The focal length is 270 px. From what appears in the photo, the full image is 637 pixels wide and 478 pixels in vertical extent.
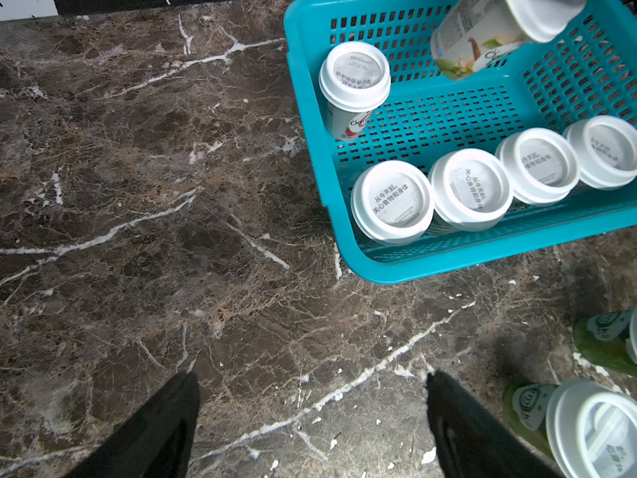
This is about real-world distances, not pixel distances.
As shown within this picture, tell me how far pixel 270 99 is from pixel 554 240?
1.059 ft

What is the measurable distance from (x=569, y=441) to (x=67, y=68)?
0.616 meters

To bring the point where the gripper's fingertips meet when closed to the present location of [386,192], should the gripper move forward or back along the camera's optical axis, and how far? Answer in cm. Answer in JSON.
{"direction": "forward", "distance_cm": 14.3}

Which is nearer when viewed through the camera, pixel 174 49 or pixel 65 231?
pixel 65 231

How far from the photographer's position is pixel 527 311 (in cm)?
29.5

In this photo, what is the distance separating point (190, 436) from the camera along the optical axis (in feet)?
0.299

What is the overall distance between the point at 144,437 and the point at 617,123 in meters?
0.420

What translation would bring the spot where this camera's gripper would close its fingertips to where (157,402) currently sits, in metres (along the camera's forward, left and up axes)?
(-0.019, 0.044, 0.004)

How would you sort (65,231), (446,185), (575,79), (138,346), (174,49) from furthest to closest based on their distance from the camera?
(174,49) > (575,79) > (65,231) > (138,346) > (446,185)

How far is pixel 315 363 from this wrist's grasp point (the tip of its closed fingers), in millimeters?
181

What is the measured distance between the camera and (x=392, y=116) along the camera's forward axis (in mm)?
346

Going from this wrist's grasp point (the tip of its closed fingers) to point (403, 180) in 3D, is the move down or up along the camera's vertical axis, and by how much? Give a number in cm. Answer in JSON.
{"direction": "up", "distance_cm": 9.8}

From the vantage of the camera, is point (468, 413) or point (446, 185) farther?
point (446, 185)

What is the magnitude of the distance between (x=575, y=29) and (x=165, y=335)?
1.788ft

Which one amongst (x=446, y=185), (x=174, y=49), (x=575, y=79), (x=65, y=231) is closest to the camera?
(x=446, y=185)

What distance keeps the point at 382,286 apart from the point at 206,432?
21.0 cm

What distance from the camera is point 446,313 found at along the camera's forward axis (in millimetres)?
288

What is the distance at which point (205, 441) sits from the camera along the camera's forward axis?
0.789 ft

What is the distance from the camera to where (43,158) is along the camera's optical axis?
29.6 cm

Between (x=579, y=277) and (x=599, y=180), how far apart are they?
11.0cm

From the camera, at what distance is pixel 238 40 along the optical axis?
362 mm

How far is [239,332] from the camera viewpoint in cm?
26.6

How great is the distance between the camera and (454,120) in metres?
0.351

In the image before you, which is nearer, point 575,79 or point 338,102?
point 338,102

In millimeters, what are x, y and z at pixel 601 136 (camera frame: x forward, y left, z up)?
(275, -285, 97)

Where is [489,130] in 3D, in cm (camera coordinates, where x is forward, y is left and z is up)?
(35.1, -22.1, 13.3)

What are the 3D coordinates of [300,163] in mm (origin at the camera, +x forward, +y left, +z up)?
(321, 23, 86)
